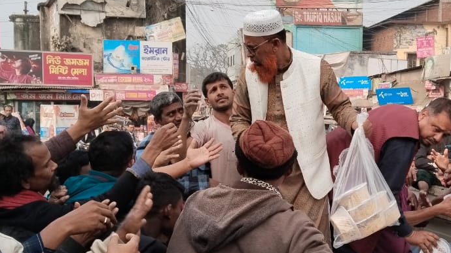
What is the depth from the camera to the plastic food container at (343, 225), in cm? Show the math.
Edges: (339, 207), (348, 242)
Real size across the line of sight: about 18.6 cm
Apparent size = sqrt((348 - 339)^2 + (242 - 207)^2) = 36 px
Focal length: about 630 px
Depth = focal length * real size / apparent size = 630 * 18.6 / 36 = 325.5 cm
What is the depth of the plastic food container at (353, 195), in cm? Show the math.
Edges: (334, 203), (369, 192)
Real size across the line of sight: about 18.7 cm
Apparent size = sqrt((369 - 334)^2 + (203 - 192)^2) = 37 px
Depth = focal length * real size / apparent size = 630 * 18.7 / 37 = 318.4 cm
